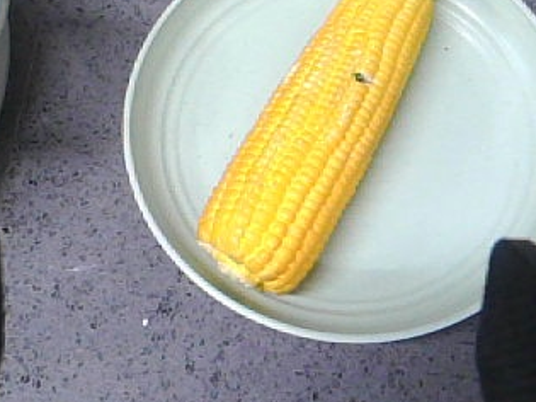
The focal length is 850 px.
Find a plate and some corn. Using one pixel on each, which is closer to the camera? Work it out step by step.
Plate: at (475, 164), depth ≈ 37.0 cm
Corn: at (281, 195), depth ≈ 32.7 cm
Compare the depths: 32.7 < 37.0
Closer: corn
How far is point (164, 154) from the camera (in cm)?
37.7
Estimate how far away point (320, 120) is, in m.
0.34
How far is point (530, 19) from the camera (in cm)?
38.1
